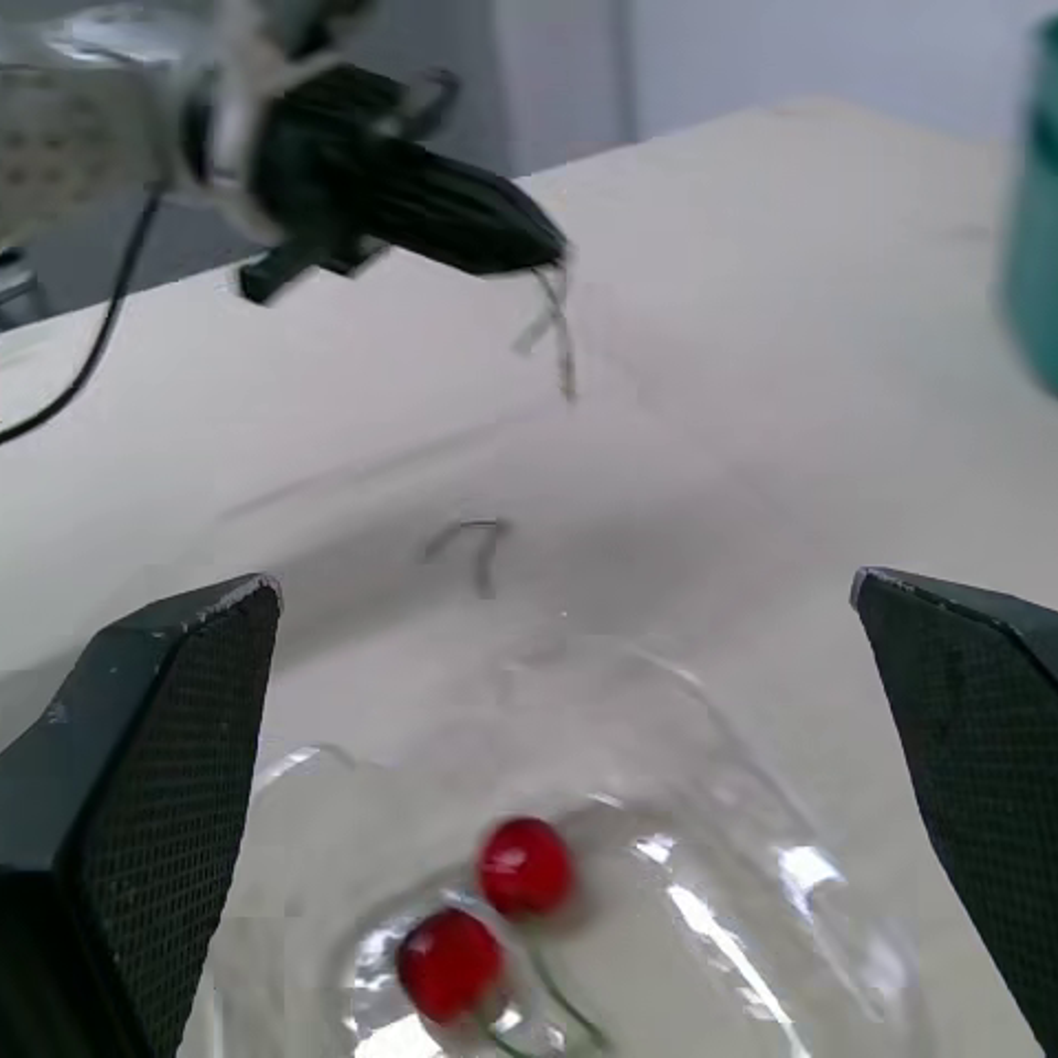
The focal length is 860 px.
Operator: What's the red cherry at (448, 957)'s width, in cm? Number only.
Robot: 3
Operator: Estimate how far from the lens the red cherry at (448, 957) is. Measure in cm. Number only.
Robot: 25
